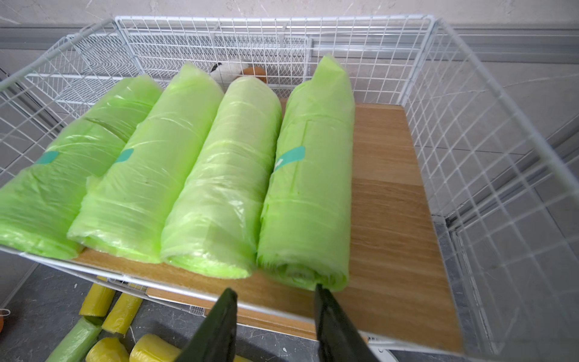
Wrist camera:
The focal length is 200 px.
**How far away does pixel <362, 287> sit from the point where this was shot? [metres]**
0.117 m

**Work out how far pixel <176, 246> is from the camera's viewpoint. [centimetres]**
9.4 cm

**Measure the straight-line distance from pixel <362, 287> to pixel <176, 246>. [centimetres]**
10.3 cm

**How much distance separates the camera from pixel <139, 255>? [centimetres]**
11.5 cm

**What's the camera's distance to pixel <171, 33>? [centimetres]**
29.8 cm

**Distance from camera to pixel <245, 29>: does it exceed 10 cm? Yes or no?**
Yes

